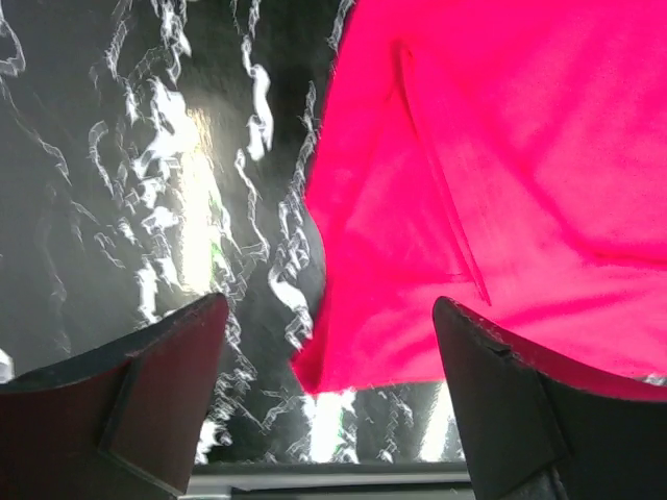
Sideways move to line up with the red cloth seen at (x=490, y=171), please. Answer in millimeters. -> 107 mm right
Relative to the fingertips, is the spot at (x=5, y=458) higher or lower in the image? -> lower
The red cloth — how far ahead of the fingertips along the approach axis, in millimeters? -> 140 mm
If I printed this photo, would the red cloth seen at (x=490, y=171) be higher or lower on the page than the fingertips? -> higher
